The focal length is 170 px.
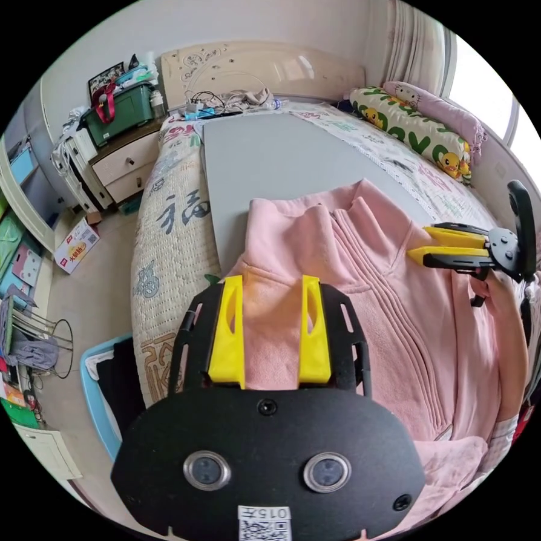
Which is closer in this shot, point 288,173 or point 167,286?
point 167,286

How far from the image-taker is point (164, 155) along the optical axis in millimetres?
493

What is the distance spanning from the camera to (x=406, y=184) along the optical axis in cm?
38.8

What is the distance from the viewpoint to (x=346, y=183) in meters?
0.347

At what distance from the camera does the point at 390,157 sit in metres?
0.510

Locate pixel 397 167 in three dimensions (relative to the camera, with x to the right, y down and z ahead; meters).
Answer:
(0.471, -0.387, 0.456)

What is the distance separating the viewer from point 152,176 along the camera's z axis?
1.382 ft

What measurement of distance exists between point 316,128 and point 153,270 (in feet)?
2.770

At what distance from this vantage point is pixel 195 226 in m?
0.290

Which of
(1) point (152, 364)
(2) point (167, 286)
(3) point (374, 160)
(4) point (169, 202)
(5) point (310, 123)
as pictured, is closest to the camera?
(1) point (152, 364)

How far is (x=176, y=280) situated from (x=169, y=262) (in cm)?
4.1

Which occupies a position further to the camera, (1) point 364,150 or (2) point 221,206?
(1) point 364,150

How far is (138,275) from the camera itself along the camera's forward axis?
9.95 inches

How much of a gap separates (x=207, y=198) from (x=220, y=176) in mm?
68

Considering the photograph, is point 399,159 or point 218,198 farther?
point 399,159

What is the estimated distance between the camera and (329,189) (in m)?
0.327

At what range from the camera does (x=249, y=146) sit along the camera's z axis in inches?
17.51

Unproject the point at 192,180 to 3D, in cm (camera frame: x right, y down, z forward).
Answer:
(-20.2, -23.3, 37.5)

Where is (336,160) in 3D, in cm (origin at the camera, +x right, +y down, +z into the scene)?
(19.3, -32.4, 41.5)

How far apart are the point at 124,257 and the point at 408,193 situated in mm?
1511

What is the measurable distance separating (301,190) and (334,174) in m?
0.130

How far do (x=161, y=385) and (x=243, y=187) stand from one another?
0.366 metres

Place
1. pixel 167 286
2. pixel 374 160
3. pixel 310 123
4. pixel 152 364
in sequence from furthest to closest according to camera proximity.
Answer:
1. pixel 310 123
2. pixel 374 160
3. pixel 167 286
4. pixel 152 364
